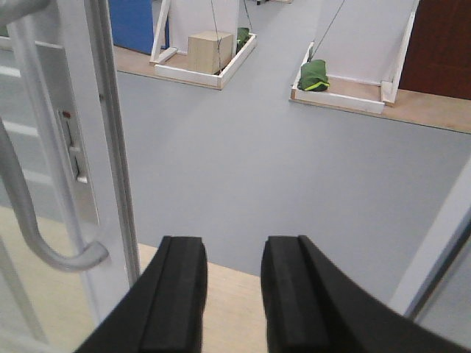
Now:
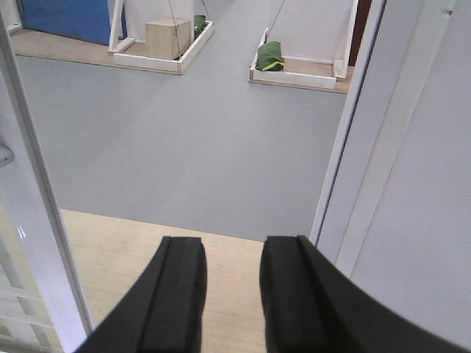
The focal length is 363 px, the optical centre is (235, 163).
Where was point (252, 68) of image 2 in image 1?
[294, 87]
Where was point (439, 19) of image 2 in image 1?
out of view
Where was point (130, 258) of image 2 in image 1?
hidden
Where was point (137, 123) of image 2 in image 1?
[173, 141]
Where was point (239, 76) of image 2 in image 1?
[280, 95]
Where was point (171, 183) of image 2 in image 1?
[203, 210]
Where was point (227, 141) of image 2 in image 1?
[264, 166]
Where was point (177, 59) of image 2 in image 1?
[218, 73]
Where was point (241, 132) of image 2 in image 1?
[279, 157]
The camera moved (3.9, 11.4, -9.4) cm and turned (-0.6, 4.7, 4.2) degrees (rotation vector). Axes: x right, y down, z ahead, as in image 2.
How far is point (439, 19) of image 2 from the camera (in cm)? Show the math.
Match in image 1: out of view, so can't triangulate
Depth by eye ≈ 32.1 cm
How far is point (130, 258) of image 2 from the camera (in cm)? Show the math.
Match in image 1: hidden, so can't triangulate
Depth by eye ≈ 128.5 cm
